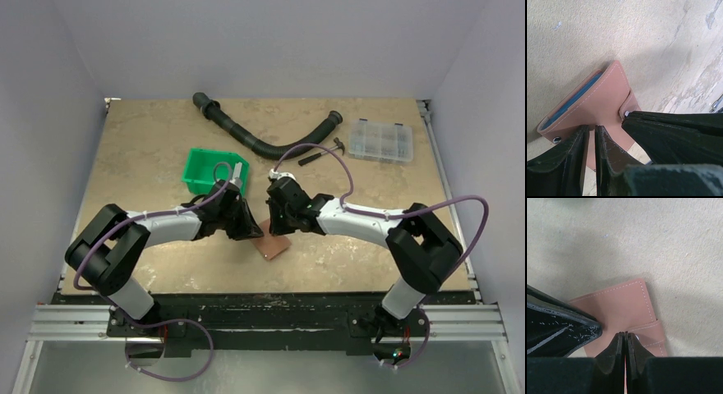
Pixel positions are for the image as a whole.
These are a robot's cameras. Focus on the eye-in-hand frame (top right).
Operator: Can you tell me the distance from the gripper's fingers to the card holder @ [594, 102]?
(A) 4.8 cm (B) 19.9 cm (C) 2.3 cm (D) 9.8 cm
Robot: (C) 2.3 cm
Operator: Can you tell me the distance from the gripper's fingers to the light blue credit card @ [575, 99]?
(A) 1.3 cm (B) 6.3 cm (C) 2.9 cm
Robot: (C) 2.9 cm
